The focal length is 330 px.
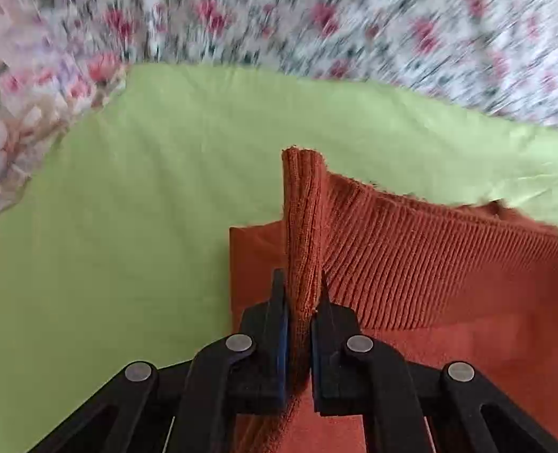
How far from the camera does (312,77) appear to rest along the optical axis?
16.61 inches

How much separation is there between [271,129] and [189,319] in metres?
0.23

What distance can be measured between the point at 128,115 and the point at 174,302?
0.25 metres

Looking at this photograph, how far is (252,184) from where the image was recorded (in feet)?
1.09

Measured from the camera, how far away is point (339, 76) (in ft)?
1.40

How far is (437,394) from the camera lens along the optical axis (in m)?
0.06

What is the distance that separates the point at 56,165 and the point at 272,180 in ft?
0.84

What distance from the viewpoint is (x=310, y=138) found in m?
0.37

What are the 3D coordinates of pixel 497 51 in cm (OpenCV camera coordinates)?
(33.3, -26.0, 36.6)

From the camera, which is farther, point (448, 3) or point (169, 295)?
point (448, 3)

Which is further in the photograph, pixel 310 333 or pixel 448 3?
pixel 448 3

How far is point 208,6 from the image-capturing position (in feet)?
1.15

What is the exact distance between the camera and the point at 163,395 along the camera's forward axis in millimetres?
68

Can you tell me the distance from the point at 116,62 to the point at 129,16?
71 mm

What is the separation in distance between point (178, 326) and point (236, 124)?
0.777 feet

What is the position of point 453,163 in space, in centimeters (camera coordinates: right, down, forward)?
(22.7, -7.8, 37.9)

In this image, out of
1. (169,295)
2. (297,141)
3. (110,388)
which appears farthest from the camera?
(297,141)

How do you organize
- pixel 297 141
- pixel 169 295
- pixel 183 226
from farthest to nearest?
1. pixel 297 141
2. pixel 183 226
3. pixel 169 295

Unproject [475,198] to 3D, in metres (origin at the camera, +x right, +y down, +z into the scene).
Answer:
(0.245, -0.031, 0.358)

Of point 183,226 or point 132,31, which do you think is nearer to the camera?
point 183,226

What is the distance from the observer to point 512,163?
1.299ft

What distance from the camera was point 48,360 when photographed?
0.661 feet

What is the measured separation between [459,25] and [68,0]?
1.887 ft
